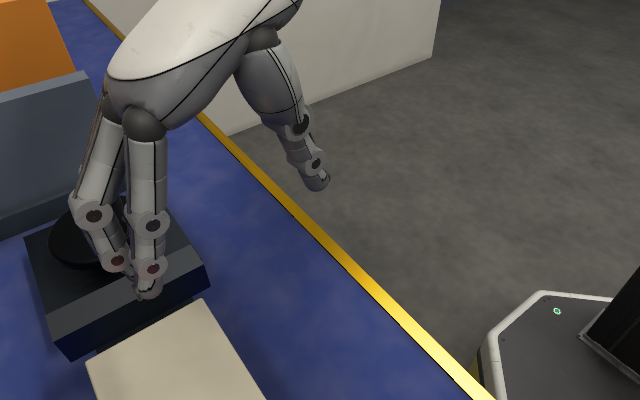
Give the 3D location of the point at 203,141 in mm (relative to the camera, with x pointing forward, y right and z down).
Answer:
(666, -182, -92)

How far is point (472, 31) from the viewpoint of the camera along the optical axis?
122.21 inches

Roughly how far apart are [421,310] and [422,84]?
156.5 cm

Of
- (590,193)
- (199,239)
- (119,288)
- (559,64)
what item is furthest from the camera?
(559,64)

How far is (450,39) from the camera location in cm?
300.5

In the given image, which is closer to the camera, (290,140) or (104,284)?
(290,140)

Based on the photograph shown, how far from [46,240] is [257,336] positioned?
0.27 metres

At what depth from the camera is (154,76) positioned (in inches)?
6.94

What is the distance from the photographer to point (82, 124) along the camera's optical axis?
506 millimetres

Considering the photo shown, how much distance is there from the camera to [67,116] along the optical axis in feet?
1.61

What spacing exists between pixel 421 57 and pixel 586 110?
100.2 centimetres

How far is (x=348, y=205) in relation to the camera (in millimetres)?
1782

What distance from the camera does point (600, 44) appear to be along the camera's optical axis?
9.555ft

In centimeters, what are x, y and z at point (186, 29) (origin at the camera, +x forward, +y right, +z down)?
(17.8, -5.6, -7.1)

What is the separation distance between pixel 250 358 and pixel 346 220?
4.355 ft

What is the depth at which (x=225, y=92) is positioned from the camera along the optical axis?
201.6 cm

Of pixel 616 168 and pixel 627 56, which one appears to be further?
pixel 627 56

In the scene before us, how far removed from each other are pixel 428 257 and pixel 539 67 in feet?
5.93

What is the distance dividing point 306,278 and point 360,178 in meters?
1.46

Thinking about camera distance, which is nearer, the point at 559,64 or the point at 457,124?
the point at 457,124

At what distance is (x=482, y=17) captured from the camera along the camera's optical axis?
330.1 centimetres

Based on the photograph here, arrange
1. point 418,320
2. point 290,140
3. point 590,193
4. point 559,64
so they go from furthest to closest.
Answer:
1. point 559,64
2. point 590,193
3. point 418,320
4. point 290,140

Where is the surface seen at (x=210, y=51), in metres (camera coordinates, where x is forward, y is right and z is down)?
(0.179, -0.046, -0.063)
